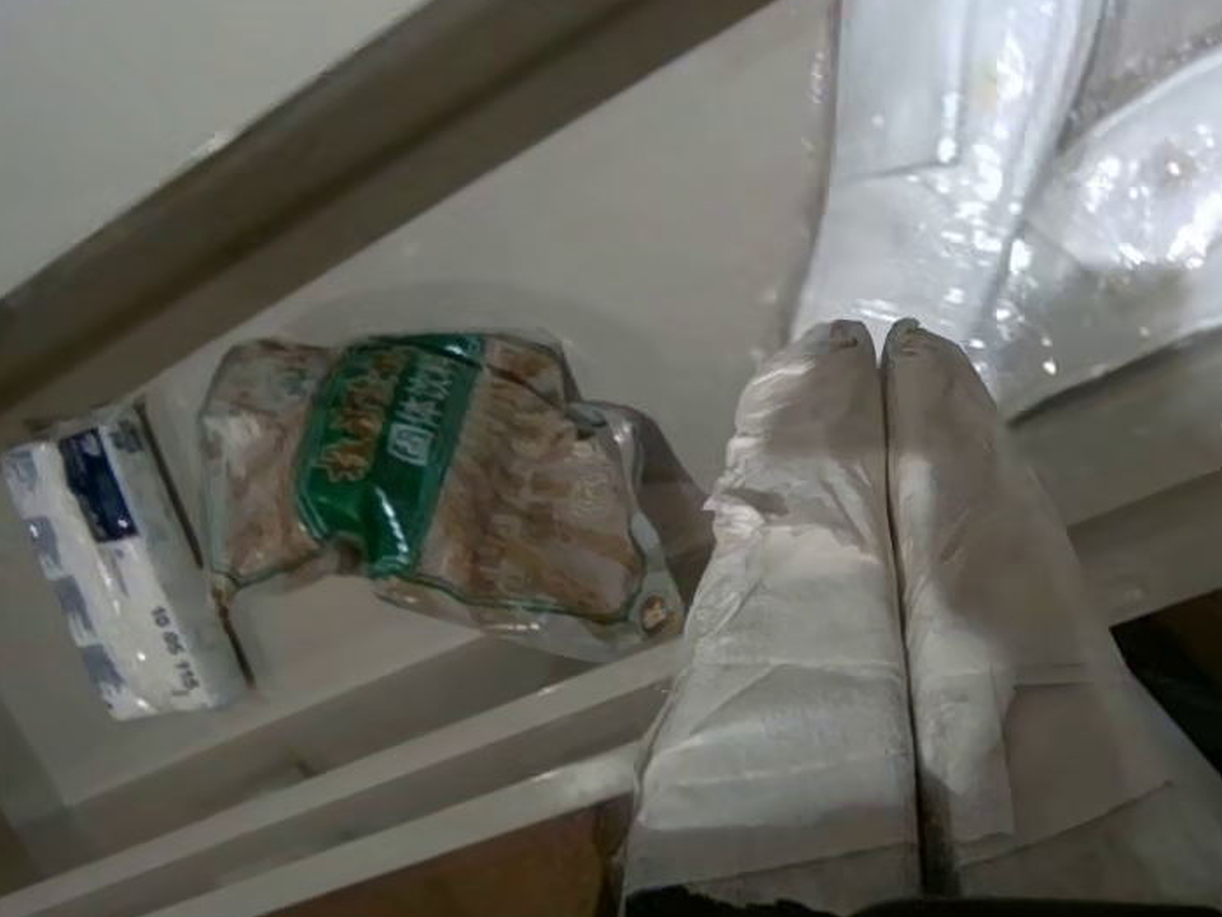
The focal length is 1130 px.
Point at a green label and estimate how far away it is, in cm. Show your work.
Location: (397, 386)
Endpoints: (312, 418), (449, 464)
Size in the image = √((449 - 312)² + (464 - 418)²) = 145 px
Actual size ≈ 6.9 cm
Distance from the camera = focal length × actual size / size in the image = 1130 × 6.9 / 145 = 53.8 cm
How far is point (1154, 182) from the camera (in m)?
0.50
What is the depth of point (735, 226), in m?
0.59
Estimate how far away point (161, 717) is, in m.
0.78
